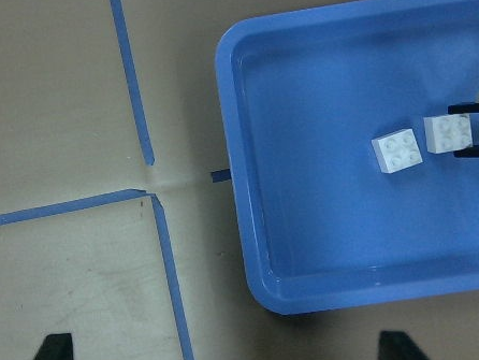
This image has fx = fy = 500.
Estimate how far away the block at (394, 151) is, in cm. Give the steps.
True size ≈ 3.6 cm
Edges: (377, 157), (417, 144)
Size in the image = √((417 - 377)² + (157 - 144)²) = 42 px
Distance = focal length × true size / size in the image = 500 × 3.6 / 42 = 42.9 cm
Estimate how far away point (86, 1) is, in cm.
47.2
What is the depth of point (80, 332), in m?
0.488
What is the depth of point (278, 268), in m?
0.477
